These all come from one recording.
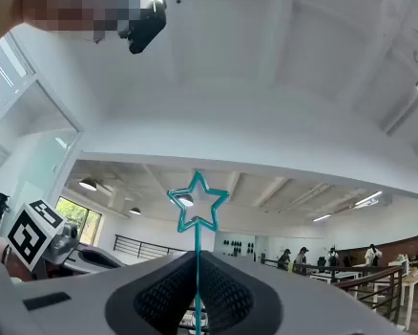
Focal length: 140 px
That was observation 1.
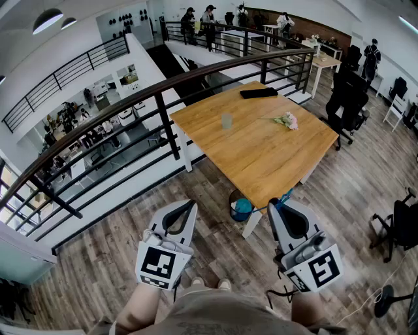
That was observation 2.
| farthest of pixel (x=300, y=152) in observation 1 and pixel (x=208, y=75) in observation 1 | Pixel (x=208, y=75) in observation 1. |
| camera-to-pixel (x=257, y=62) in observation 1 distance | 195 centimetres. |
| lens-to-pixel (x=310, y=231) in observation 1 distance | 587 centimetres. |
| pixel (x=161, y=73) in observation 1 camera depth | 217 centimetres. |
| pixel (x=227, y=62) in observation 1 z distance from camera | 203 centimetres. |
